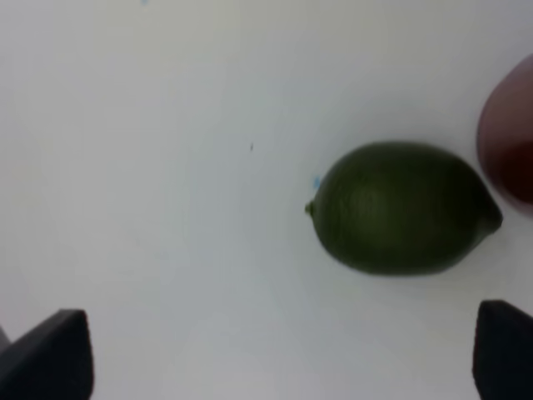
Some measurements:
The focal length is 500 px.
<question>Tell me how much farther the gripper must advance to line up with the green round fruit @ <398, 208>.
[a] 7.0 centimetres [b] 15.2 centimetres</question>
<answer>[a] 7.0 centimetres</answer>
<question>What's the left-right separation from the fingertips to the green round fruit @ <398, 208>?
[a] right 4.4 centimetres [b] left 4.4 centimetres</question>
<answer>[a] right 4.4 centimetres</answer>
